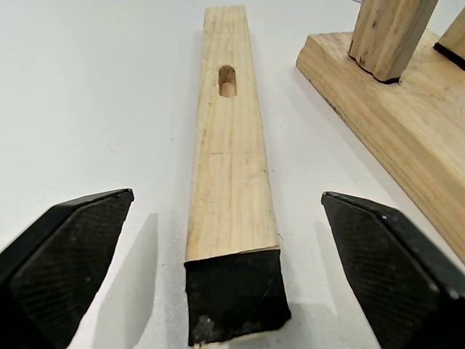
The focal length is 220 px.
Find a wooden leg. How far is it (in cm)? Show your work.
Location: (389, 27)
Edge pixels: (358, 17), (416, 44)
Apparent span = √((416 - 358)² + (44 - 17)²) = 64 px
Physical span ≈ 3.9 cm
Depth = focal length × physical span / apparent span = 220 × 3.9 / 64 = 13.4 cm
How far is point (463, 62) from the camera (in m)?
0.166
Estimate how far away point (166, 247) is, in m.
0.108
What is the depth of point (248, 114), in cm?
11.5
